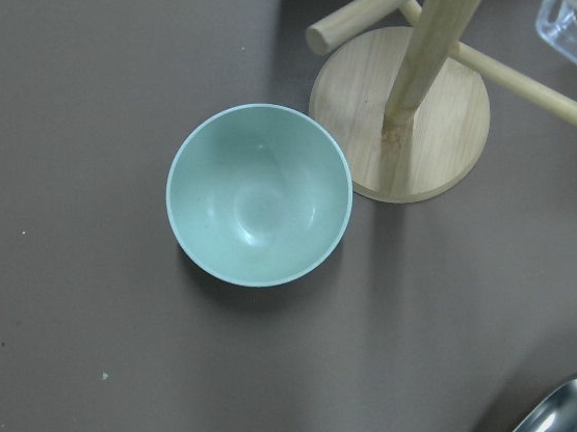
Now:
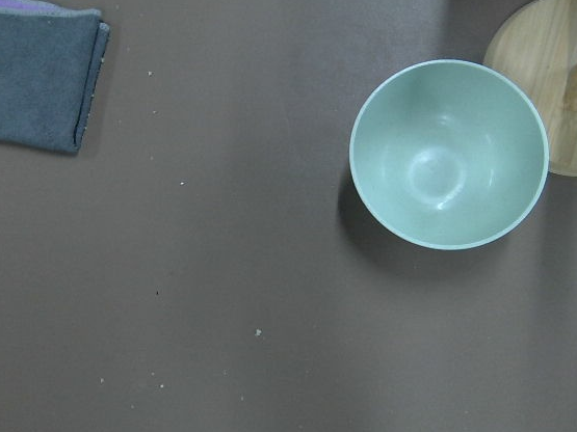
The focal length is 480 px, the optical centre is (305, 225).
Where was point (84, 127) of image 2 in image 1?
out of view
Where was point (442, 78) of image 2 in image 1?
[257, 120]
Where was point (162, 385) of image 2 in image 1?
out of view
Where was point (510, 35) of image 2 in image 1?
[331, 73]
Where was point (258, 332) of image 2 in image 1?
[105, 376]
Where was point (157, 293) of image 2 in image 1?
[3, 344]
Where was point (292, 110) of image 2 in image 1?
[130, 154]
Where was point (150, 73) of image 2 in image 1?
out of view
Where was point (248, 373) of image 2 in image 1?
[97, 417]
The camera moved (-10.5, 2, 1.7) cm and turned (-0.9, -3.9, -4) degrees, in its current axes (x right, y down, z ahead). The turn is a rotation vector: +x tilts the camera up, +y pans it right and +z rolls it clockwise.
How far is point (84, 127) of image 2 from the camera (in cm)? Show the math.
Match in image 1: out of view, so can't triangulate
Estimated depth ≈ 41.1 cm
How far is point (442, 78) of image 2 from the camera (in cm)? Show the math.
Match in image 1: (257, 120)
Lens distortion: small
Without the rotation = (257, 120) rotated by (0.9, 3.9, 4) degrees = (297, 111)
Shift in x = 297 - 442 = -145 px
Pixels from centre = 297 - 305 = -8 px
Depth = (focal length * move right - pixels from centre * move ahead) / shift = (480 * (-10.5) - (-8) * 1.7) / (-145) = (-5040 - (-13.6)) / (-145) = -5026.4 / (-145) = 34.7 cm
